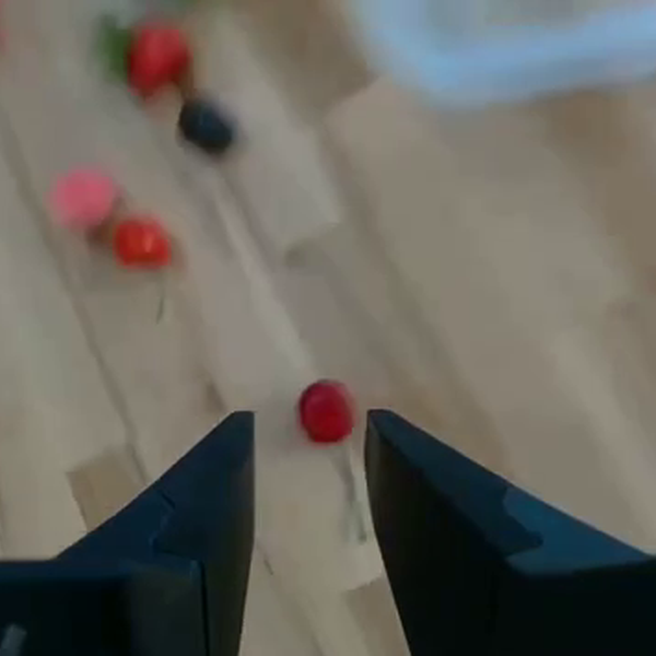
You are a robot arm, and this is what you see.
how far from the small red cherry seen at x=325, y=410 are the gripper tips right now roughly 14.0 centimeters
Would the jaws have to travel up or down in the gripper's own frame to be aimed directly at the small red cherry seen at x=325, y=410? down
